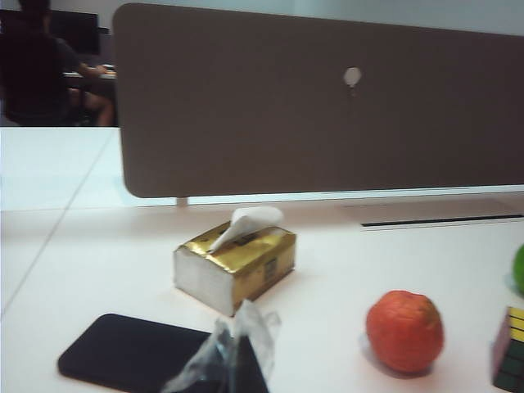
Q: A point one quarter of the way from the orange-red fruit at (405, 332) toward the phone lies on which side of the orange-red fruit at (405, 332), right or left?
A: left
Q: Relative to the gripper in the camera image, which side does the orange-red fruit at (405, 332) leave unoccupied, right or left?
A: left
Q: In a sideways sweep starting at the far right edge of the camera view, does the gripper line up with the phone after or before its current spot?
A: after
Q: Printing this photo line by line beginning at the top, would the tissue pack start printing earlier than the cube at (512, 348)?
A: yes
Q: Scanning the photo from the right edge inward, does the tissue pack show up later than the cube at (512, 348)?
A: yes
